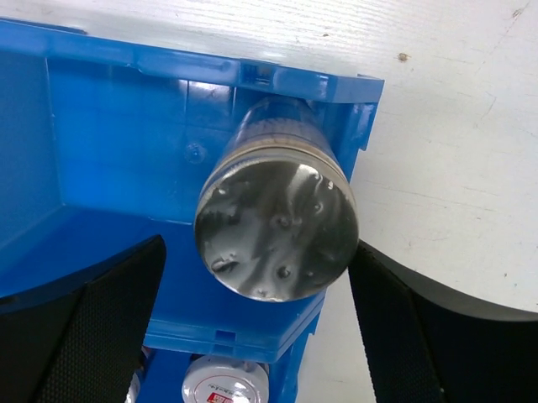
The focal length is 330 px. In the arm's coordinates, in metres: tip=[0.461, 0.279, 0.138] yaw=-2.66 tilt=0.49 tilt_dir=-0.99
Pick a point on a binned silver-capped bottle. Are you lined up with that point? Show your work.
Binned silver-capped bottle: pixel (277, 227)
Going straight down, the gripper lands at: (255, 243)
Gap right in the image ≈ 0.010 m
Gap up in the image ≈ 0.024 m
Image right, in the arm's axes = (cos(yaw), sin(yaw)) = (cos(-2.66), sin(-2.66)) = (-0.886, -0.463)
Image up, in the arm's axes = (-sin(yaw), cos(yaw)) = (0.463, -0.886)
Move = gap right * image right + gap up * image up = 0.010 * (-0.886, -0.463) + 0.024 * (0.463, -0.886) = (0.002, -0.026) m
Goal = tip + move = (0.461, 0.279) + (0.002, -0.026) = (0.463, 0.253) m
Length of the move = sqrt(0.002^2 + (-0.026)^2) = 0.026 m
Lined up (within 0.02 m)? 0.026 >= 0.02, so no
